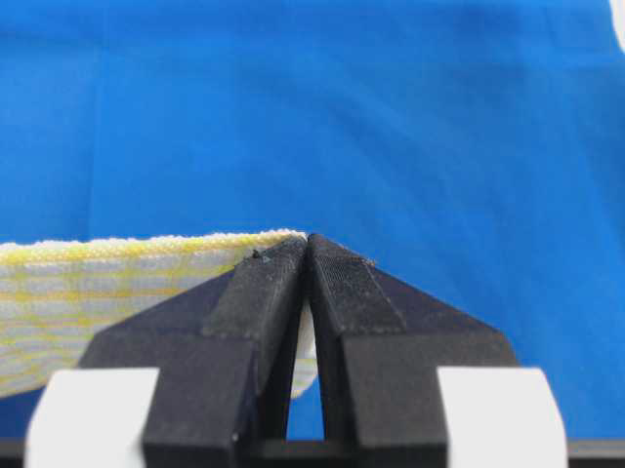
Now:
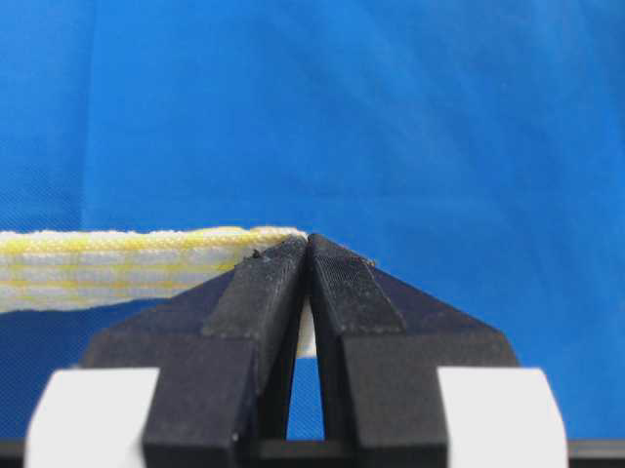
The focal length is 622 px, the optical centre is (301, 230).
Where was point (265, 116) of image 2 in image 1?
hidden
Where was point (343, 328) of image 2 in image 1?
on the gripper
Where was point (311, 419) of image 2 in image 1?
out of view
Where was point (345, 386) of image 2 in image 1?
on the gripper
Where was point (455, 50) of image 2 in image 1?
[452, 188]
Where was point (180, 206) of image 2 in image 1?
hidden
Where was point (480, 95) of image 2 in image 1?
[479, 235]
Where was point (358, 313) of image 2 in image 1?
on the gripper
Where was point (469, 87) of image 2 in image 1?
[467, 227]
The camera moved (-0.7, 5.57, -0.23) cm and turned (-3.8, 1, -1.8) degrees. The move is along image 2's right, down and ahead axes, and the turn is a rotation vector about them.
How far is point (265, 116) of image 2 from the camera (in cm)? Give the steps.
Same point in image 1: hidden, so can't triangulate
Depth ≈ 30.4 cm
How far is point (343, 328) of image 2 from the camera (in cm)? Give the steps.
Same point in image 1: it moves with the camera, so can't triangulate
Depth ≈ 9.7 cm
